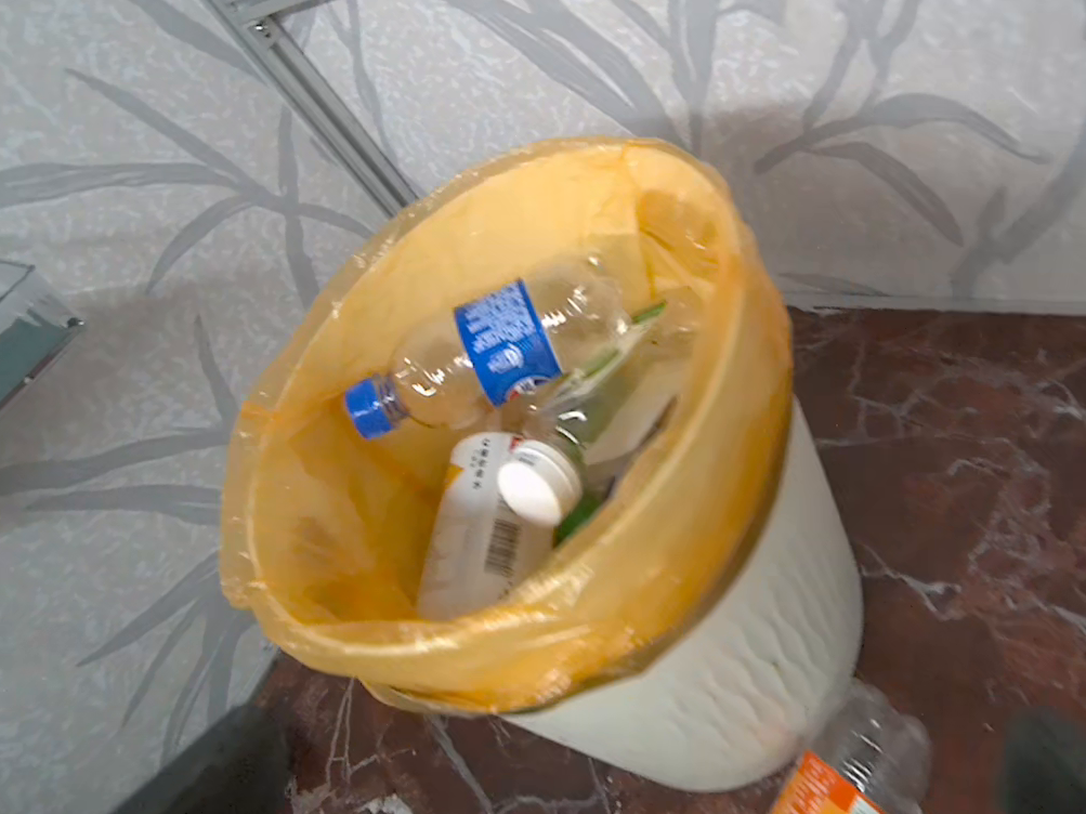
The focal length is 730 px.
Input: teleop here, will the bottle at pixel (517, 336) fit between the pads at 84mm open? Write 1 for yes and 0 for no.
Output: 1
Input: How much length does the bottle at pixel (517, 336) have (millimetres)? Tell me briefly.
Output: Based on the photo, the length of the bottle at pixel (517, 336) is estimated at 177mm.
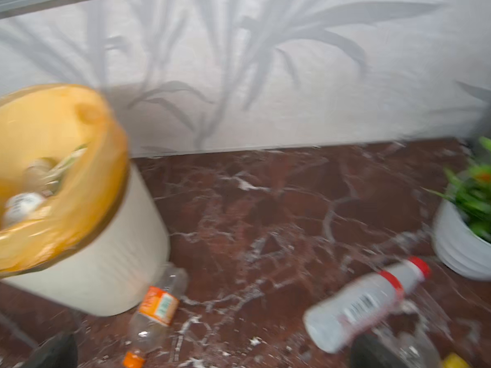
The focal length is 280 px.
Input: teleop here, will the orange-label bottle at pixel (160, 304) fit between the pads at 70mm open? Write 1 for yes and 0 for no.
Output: 1
